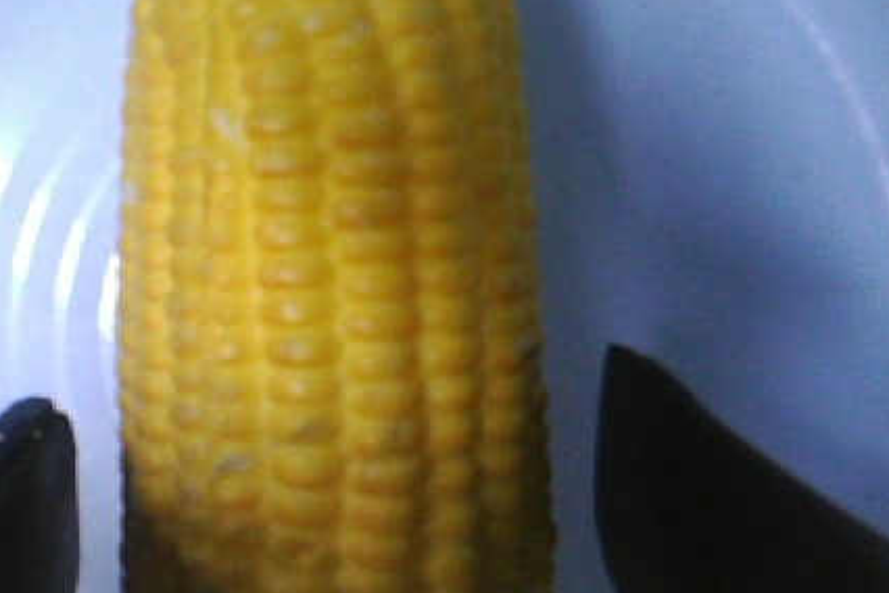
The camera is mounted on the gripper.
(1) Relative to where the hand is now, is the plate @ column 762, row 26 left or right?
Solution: right
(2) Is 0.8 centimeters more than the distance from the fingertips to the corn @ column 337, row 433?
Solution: no
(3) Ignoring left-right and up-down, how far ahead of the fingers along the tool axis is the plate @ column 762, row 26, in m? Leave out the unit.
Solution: 0.048
